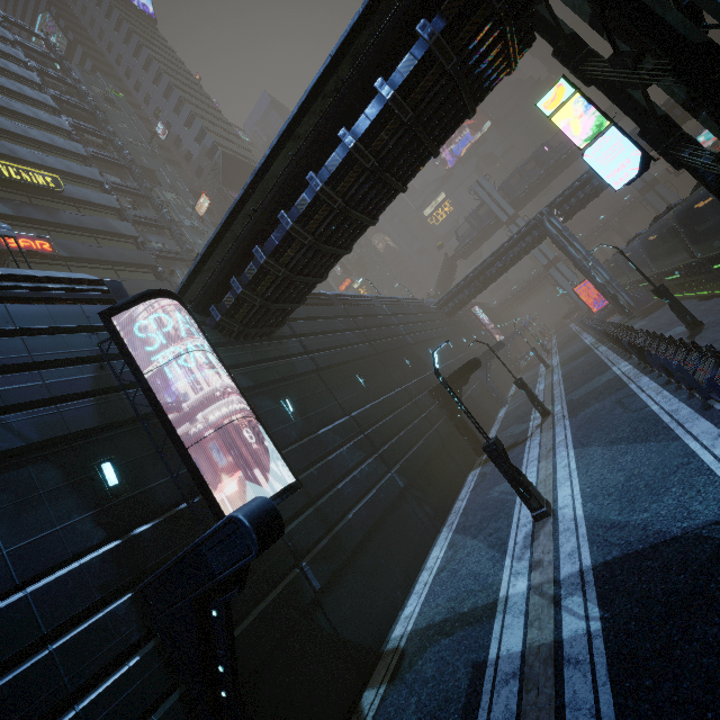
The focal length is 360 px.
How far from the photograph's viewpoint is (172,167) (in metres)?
47.6

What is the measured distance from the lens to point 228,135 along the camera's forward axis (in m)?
52.2

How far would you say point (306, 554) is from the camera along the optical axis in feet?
32.2

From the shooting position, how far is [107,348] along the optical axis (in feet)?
29.8

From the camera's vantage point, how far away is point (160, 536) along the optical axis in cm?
748

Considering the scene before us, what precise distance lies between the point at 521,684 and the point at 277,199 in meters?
11.8

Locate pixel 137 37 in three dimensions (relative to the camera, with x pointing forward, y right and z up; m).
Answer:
(51.03, -31.50, 45.69)

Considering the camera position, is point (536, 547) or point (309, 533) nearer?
point (536, 547)

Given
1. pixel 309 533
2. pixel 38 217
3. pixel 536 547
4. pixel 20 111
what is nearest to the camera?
pixel 536 547

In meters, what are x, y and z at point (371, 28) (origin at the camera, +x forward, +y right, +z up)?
(8.31, 0.27, 7.65)

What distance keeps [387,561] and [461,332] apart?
107 ft

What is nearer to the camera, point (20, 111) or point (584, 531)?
point (584, 531)

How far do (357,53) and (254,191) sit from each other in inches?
165

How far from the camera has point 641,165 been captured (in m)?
8.64

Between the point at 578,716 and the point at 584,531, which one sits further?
the point at 584,531

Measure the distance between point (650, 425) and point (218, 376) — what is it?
43.9 feet

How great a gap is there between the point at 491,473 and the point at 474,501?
98.2 inches

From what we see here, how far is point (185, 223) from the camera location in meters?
38.0

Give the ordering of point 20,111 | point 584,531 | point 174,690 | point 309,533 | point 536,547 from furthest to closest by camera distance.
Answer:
point 20,111, point 309,533, point 536,547, point 584,531, point 174,690

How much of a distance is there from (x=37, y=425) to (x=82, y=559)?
279 centimetres

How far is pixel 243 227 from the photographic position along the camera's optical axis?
10820mm

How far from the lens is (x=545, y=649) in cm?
619

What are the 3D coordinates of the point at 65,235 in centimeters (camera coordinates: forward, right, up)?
(2330, -1904, 804)
